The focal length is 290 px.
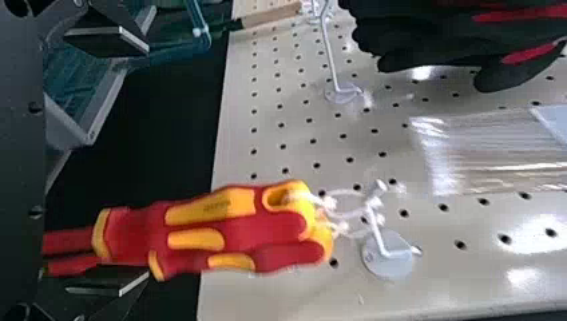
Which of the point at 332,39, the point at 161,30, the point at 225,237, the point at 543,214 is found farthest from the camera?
the point at 161,30

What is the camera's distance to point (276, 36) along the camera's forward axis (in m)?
0.409

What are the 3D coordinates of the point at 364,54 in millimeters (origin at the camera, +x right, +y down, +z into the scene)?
(91, -126, 347)

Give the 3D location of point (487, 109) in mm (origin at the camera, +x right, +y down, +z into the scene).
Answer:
(182, -46, 263)

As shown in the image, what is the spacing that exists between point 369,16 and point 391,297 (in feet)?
0.676

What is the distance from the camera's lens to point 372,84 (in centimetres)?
31.0

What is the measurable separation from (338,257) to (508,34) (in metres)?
0.193

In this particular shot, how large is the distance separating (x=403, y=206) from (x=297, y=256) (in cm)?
11.4

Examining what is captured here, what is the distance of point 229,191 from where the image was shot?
0.124 m

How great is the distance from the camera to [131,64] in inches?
13.99

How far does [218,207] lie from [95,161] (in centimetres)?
34.1

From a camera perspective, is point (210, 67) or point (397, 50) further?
point (210, 67)

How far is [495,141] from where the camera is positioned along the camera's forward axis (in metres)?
0.135

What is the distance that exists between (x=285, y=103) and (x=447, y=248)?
203 mm

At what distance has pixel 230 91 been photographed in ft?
1.141

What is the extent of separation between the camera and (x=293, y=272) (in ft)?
0.668

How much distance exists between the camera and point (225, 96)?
344mm

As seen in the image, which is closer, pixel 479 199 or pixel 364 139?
pixel 479 199

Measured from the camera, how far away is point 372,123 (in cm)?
27.6

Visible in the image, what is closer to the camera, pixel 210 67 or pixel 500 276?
pixel 500 276

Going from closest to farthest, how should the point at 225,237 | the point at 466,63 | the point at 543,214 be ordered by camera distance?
1. the point at 225,237
2. the point at 543,214
3. the point at 466,63

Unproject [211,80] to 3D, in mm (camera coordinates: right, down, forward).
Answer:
(-114, -117, 434)

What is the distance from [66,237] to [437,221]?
224 millimetres
